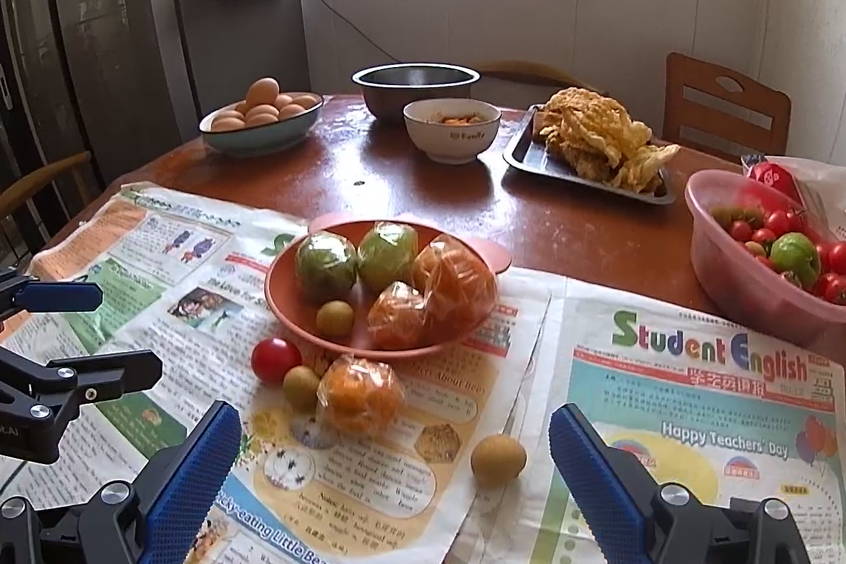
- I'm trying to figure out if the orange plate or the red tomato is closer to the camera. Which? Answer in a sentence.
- In the comparison between the orange plate and the red tomato, the closer to the camera is the red tomato.
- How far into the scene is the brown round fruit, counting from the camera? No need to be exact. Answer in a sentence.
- The brown round fruit is at a depth of 0.17 metres.
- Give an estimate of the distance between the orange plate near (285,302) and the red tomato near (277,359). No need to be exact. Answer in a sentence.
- The 3D distance between the orange plate and the red tomato comes to 0.05 metres.
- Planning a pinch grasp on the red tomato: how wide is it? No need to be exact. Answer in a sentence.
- Width-wise, the red tomato comes in at 0.03 metres.
